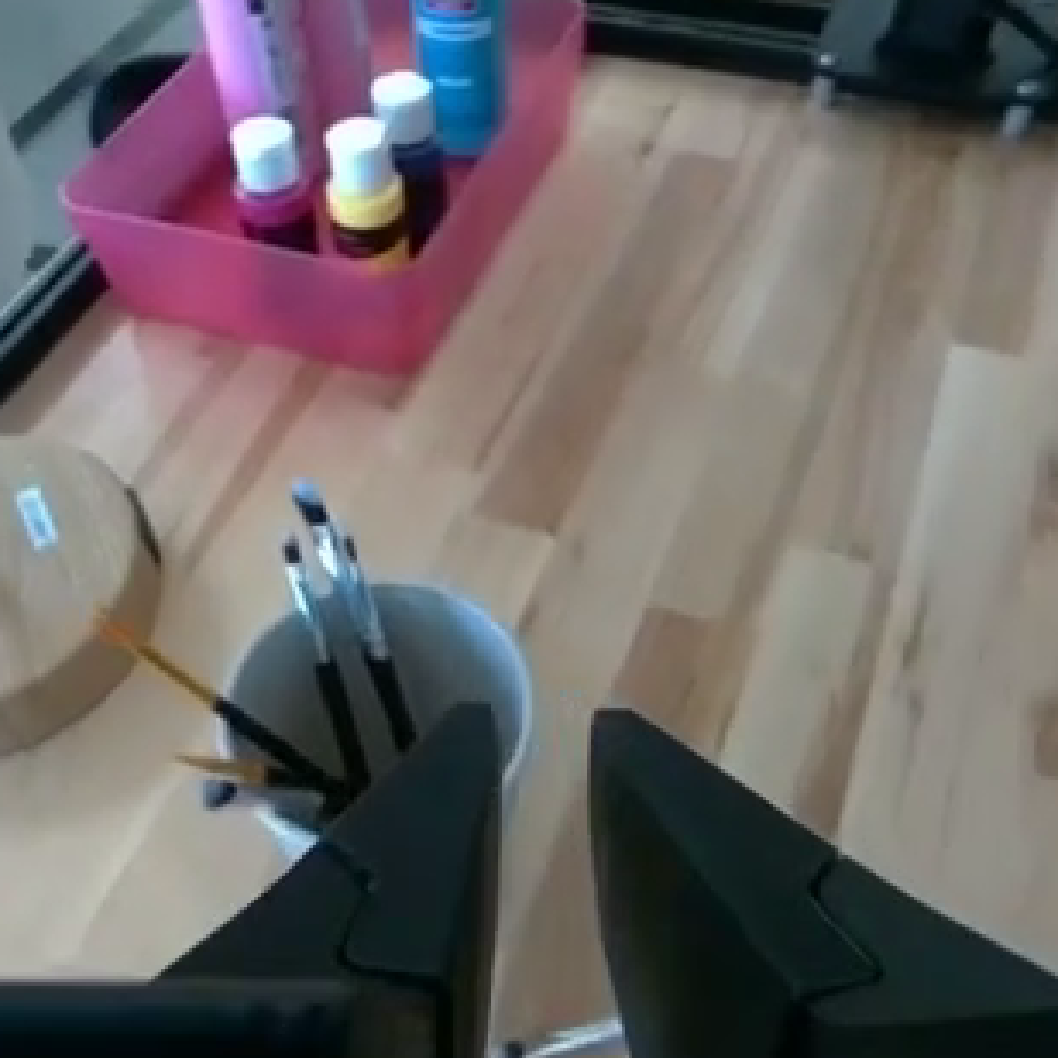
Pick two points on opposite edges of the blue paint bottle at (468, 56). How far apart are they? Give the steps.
Actual span ≈ 4.7 cm
Endpoints: (417, 56), (506, 56)
Span in pixels = 506 - 417 = 89 px
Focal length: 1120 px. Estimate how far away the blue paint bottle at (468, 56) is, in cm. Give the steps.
Depth = focal length · actual span / span in pixels = 1120 · 4.7 / 89 = 59.1 cm
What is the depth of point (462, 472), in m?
0.486
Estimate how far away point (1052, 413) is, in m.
0.485
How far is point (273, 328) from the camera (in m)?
0.531
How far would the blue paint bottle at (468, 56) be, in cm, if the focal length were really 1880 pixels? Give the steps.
Depth = focal length · actual span / span in pixels = 1880 · 4.7 / 89 = 99.3 cm
